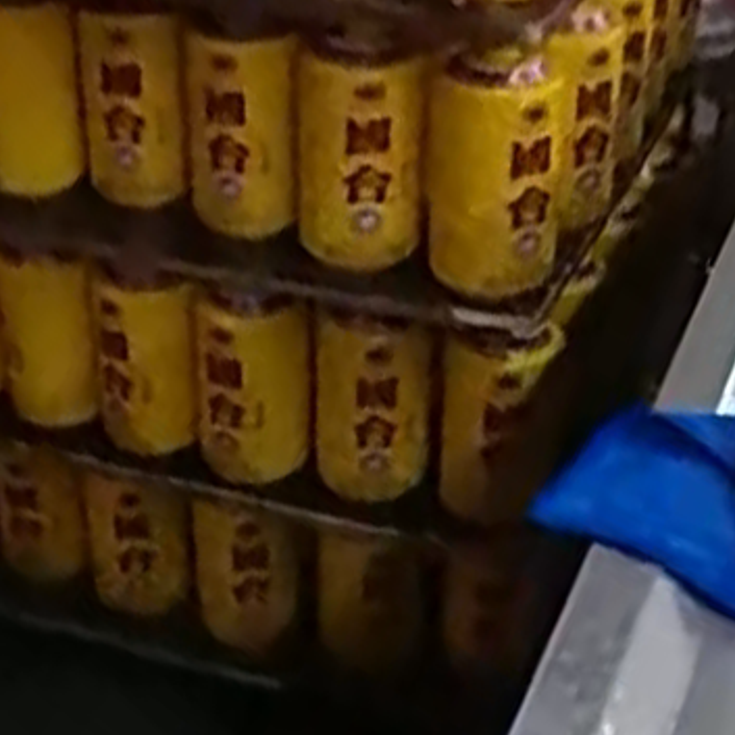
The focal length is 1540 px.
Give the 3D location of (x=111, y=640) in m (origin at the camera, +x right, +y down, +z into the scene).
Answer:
(-0.227, 0.241, 1.356)

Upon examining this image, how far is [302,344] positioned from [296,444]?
0.292 ft

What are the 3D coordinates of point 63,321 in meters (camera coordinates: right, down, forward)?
(-0.241, -0.036, 1.226)

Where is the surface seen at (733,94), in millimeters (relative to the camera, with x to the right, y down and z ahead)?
(378, -281, 1596)

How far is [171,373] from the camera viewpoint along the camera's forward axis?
1.187m

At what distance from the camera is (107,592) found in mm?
1353

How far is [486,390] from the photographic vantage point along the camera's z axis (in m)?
1.079

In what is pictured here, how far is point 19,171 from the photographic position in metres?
1.188

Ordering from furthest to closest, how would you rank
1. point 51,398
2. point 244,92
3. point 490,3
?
1. point 51,398
2. point 244,92
3. point 490,3

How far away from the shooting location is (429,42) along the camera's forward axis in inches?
39.02

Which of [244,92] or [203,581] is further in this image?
[203,581]

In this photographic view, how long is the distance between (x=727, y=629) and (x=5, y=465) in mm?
978

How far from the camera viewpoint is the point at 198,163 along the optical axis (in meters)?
1.121

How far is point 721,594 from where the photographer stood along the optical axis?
504mm

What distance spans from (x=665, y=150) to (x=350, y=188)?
411 mm

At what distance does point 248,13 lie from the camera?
3.440 feet

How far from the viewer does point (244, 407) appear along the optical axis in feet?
3.868

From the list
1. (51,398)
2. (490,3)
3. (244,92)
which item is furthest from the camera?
(51,398)

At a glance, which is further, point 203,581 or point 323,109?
point 203,581

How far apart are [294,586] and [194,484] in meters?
0.116

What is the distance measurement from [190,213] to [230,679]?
1.365ft

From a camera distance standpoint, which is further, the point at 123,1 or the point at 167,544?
the point at 167,544

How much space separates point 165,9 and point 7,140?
0.616 feet
